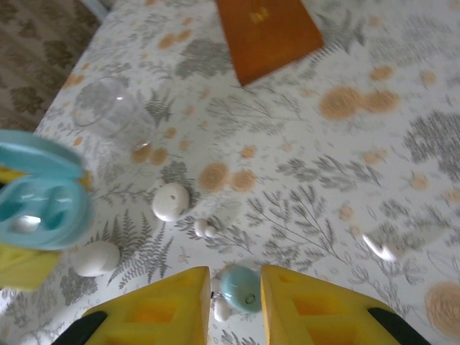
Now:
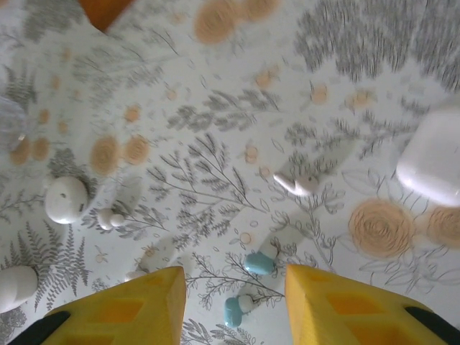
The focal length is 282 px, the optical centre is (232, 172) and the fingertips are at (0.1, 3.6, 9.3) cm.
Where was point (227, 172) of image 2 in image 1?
[320, 221]
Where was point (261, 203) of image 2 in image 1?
[346, 256]
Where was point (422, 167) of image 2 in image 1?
out of view
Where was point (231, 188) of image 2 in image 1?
[320, 235]
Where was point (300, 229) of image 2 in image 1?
[377, 289]
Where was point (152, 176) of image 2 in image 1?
[251, 205]
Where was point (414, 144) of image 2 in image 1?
out of view
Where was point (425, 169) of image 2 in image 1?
out of view
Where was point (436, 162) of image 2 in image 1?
out of view
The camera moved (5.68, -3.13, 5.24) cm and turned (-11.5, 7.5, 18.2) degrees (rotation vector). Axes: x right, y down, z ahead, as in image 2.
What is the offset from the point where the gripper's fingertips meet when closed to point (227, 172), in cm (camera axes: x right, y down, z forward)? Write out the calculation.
In image 1: (320, 221)
Lens distortion: small
With the camera's turn undone = (320, 221) rotated by (11.5, -7.5, -18.2) degrees = (283, 141)
Disparity in x = 283 − 227 = 56 px
Pixels from centre = 283 − 232 = 51 px
Depth = (focal length × move right − pixels from centre × move ahead) / disparity = (282 × 5.68 − 51 × 5.24) / 56 = (1601.76 − 267.24) / 56 = 1334.52 / 56 = 23.8 cm
Right of the camera = (x − centre x) × depth / focal length = (227 − 232) × 23.8 / 282 = -0.4 cm
Down from the camera = (y − centre y) × depth / focal length = (172 − 172) × 23.8 / 282 = 0.0 cm
From the fingertips = (right, down, depth) − fingertips = (-0.4, 0.0, 23.8) − (0.1, 3.6, 9.3) = (-0.5, -3.6, 14.5) cm
Is that point where the fingertips would close? no
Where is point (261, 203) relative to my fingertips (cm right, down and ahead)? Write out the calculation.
In image 1: (346, 256)
Lens distortion: small
With the camera's turn undone = (346, 256) rotated by (11.5, -7.5, -18.2) degrees = (313, 165)
Disparity in x = 313 − 261 = 52 px
Pixels from centre = 313 − 232 = 81 px
Depth = (focal length × move right − pixels from centre × move ahead) / disparity = (282 × 5.68 − 81 × 5.24) / 52 = (1601.76 − 424.44) / 52 = 1177.32 / 52 = 22.6 cm
Right of the camera = (x − centre x) × depth / focal length = (261 − 232) × 22.6 / 282 = 2.3 cm
Down from the camera = (y − centre y) × depth / focal length = (203 − 172) × 22.6 / 282 = 2.5 cm
From the fingertips = (right, down, depth) − fingertips = (2.3, 2.5, 22.6) − (0.1, 3.6, 9.3) = (2.2, -1.1, 13.3) cm
Is that point where the fingertips would close? no
